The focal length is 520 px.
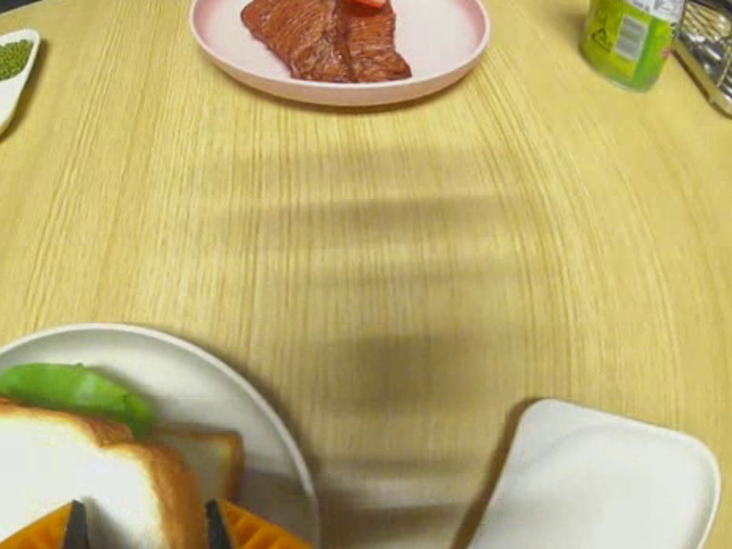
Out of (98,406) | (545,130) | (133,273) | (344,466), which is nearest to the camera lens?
(98,406)

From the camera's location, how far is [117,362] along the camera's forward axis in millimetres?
210

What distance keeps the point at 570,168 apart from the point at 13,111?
0.373 meters

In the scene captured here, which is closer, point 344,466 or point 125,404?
point 125,404

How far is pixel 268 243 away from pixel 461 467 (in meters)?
0.154

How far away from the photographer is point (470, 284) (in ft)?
0.816

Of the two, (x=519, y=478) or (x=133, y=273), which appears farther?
(x=133, y=273)

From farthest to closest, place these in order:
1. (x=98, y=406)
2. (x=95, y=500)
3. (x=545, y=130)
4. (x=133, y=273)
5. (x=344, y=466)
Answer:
(x=545, y=130), (x=133, y=273), (x=344, y=466), (x=98, y=406), (x=95, y=500)

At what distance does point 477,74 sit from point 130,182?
0.775 feet

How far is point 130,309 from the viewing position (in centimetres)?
24.0

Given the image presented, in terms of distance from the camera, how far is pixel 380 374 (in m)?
0.230

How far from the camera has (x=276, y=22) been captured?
1.024 feet

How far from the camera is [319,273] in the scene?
252 mm

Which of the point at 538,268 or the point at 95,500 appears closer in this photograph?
the point at 95,500

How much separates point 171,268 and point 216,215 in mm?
42

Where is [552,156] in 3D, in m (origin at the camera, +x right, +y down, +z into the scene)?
(0.115, -0.075, 0.282)

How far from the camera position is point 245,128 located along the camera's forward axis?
0.974ft

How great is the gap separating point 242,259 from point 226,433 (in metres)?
0.102

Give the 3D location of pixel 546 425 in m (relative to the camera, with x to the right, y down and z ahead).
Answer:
(0.085, 0.069, 0.210)

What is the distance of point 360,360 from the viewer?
23.3 centimetres

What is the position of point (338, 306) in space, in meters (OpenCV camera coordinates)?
(-0.013, 0.017, 0.244)

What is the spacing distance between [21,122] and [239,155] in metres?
0.188

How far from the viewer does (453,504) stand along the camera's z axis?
0.205 m
